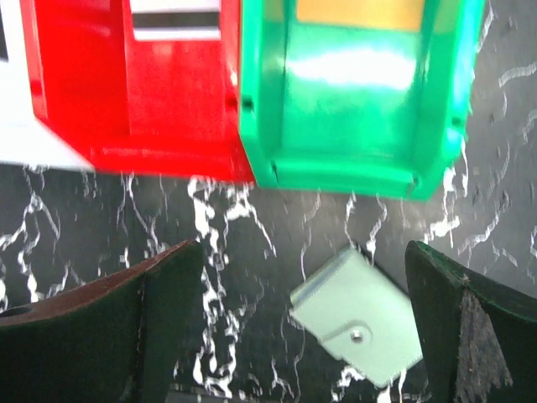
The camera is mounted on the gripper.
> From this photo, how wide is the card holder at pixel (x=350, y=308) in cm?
roughly 11.0cm
